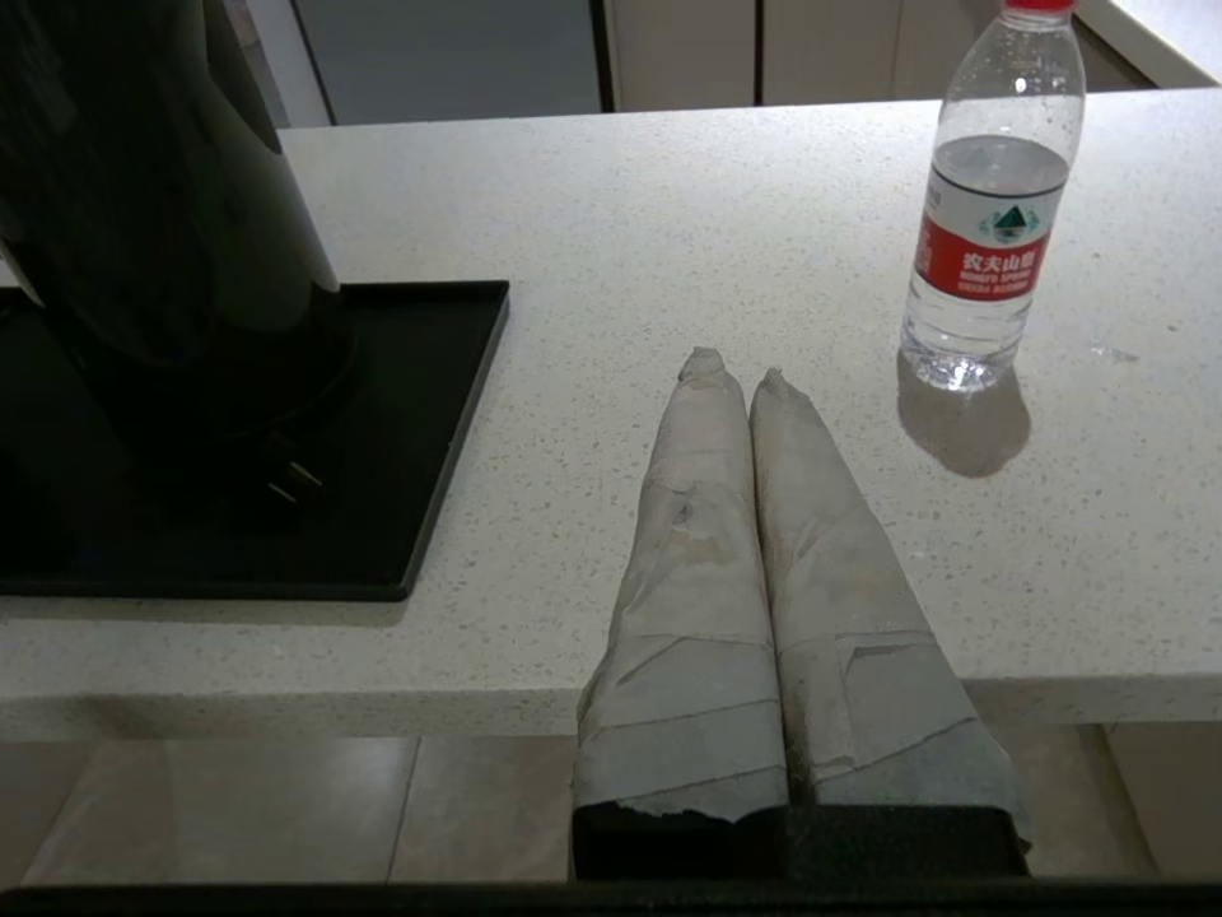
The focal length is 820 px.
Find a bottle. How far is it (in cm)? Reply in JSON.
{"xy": [1013, 99], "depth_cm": 33.9}
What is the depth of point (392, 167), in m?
0.66
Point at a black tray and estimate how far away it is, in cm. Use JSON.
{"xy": [75, 530], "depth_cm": 39.5}
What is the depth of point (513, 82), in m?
1.63
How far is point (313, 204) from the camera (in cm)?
62.4
